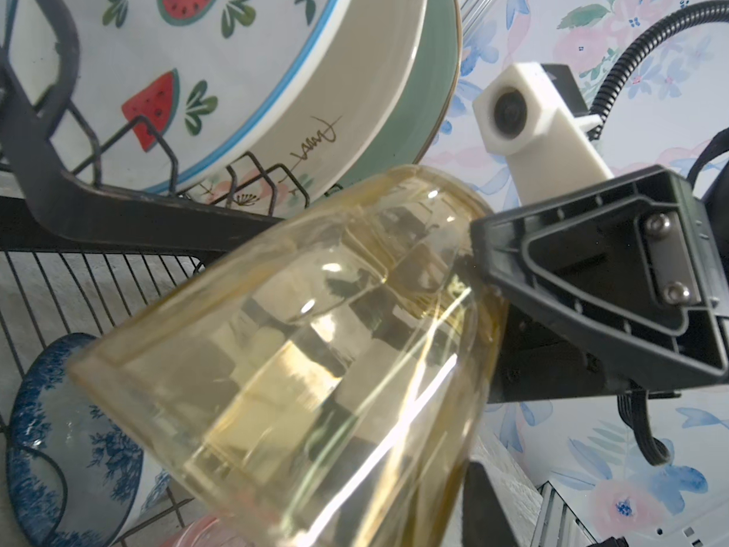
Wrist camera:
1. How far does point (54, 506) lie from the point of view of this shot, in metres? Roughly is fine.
~0.27 m
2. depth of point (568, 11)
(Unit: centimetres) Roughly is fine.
~69 cm
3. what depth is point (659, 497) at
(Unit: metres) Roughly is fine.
~0.61 m
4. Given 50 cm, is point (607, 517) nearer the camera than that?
no
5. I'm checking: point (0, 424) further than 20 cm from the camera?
yes
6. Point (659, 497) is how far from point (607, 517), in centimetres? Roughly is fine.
~10 cm
